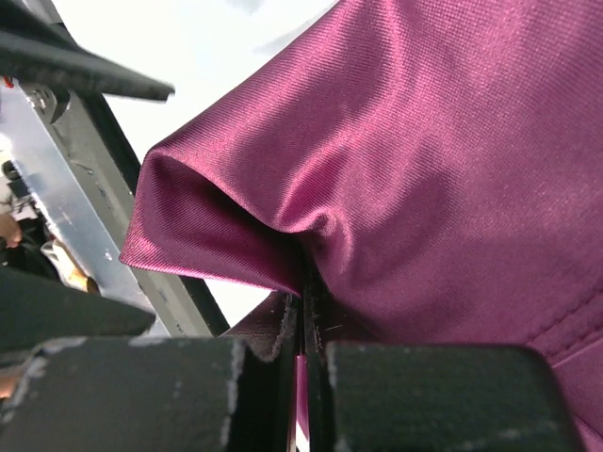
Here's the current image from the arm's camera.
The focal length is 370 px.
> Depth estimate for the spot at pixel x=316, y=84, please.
9.5 cm.
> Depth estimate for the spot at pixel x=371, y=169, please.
10.2 cm.
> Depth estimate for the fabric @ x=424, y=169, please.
9.4 cm.
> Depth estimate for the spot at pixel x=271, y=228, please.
11.6 cm.
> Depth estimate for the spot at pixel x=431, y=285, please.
10.7 cm.
